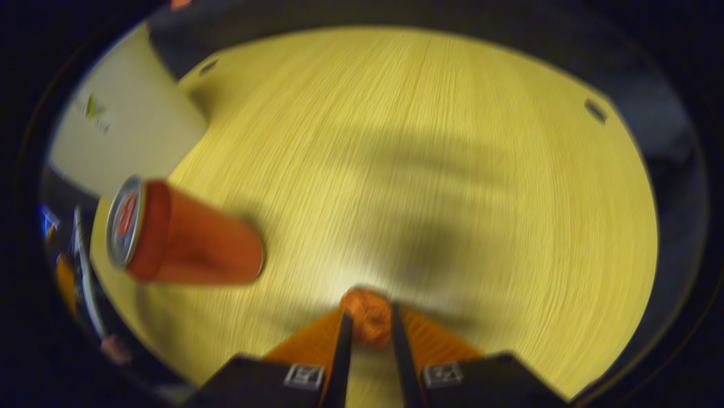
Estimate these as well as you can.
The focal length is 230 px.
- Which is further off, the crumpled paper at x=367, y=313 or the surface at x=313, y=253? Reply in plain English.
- The surface at x=313, y=253 is further.
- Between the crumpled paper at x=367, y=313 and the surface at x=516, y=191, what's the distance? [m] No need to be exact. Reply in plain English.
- Estimated: 0.16 m.
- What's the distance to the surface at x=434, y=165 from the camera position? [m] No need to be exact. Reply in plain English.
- The camera is 0.18 m from the surface at x=434, y=165.
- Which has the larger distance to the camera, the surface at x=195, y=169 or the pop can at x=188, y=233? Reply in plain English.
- The surface at x=195, y=169 is the more distant one.
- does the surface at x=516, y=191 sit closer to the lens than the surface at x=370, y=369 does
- no
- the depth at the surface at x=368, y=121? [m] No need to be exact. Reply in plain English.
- It's about 0.20 m away.
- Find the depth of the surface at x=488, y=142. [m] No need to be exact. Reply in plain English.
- Somewhere near 0.18 m.
